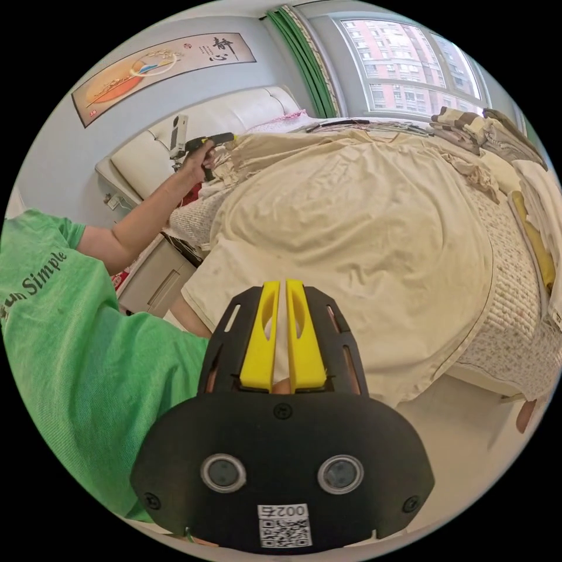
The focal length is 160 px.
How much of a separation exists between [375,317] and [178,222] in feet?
3.020

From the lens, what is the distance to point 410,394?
21.7cm

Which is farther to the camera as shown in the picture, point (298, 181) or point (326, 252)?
point (298, 181)

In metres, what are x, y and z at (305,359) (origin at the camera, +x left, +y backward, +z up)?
(-0.010, -0.067, -0.032)

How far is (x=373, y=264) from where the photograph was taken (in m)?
0.240

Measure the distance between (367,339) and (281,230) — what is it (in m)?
0.268

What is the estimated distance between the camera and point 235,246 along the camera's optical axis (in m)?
0.420

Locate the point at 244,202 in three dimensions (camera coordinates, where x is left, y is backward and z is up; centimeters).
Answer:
(11.4, -44.3, 24.2)

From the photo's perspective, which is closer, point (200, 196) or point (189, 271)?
point (200, 196)

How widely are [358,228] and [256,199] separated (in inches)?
11.69

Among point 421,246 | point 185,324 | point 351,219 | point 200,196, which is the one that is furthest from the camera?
point 200,196

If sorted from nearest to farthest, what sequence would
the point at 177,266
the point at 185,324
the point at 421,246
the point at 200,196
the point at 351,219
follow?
1. the point at 421,246
2. the point at 351,219
3. the point at 185,324
4. the point at 200,196
5. the point at 177,266

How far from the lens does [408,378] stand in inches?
7.86

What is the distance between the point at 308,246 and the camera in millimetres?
315

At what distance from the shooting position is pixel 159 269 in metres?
0.935

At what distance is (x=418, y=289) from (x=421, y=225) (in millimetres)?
106

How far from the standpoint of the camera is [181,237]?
803mm

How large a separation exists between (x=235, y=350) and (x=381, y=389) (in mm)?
251

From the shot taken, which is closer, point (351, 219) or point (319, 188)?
point (351, 219)

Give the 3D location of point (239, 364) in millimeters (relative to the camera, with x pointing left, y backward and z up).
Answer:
(19, -64, -34)

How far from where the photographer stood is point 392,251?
0.723ft

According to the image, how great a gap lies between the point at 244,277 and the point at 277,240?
111mm

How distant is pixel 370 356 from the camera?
0.615 feet
